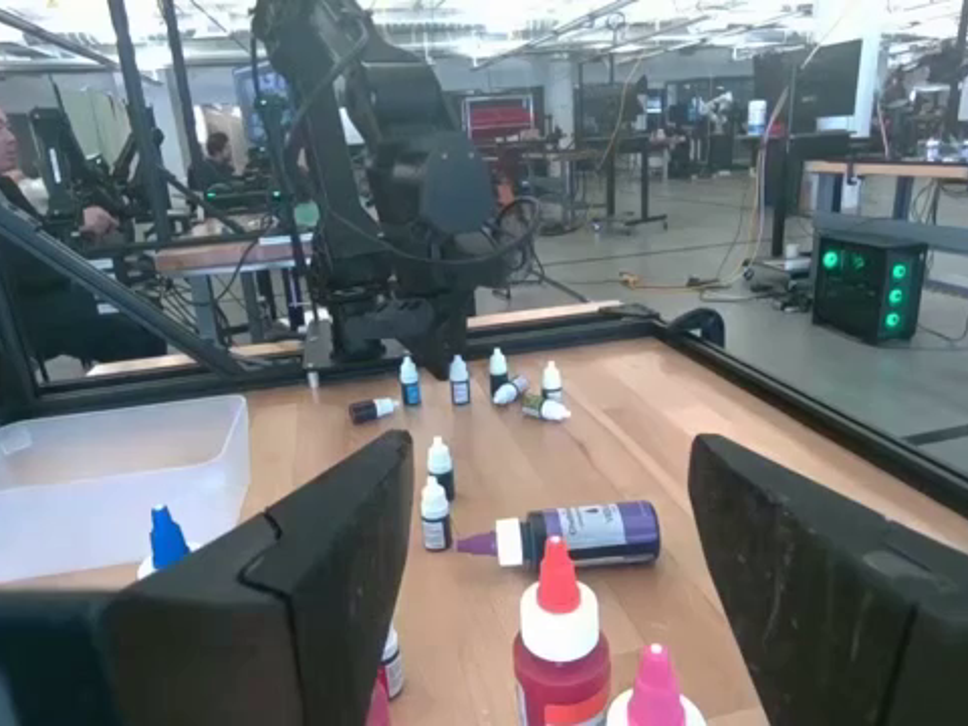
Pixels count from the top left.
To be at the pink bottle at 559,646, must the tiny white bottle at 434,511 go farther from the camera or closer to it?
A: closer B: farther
A
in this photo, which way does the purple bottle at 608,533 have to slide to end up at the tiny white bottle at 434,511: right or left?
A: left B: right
A
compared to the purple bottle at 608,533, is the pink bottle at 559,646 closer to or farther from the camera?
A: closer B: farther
A
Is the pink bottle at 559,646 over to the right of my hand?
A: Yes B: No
A
